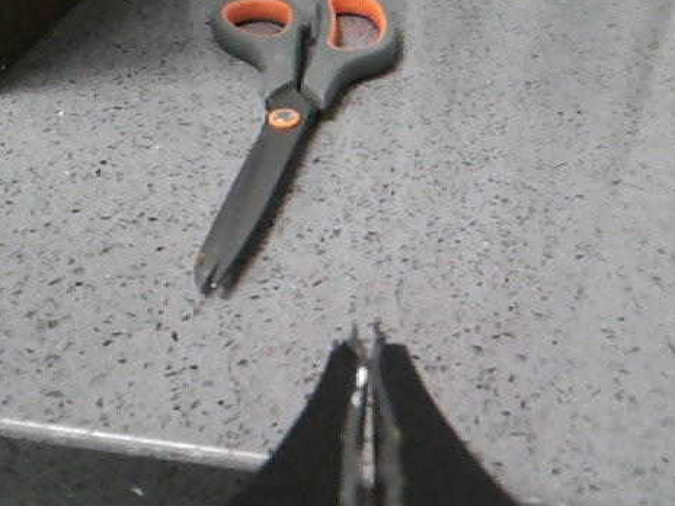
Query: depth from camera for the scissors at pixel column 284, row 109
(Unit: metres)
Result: 0.237 m
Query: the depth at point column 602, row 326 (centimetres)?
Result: 18.0 cm
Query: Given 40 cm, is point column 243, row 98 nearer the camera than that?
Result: yes
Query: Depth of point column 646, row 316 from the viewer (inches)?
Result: 7.2 in
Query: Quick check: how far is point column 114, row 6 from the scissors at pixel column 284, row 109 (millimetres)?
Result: 122 mm
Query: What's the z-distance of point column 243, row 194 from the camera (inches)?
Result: 8.2 in
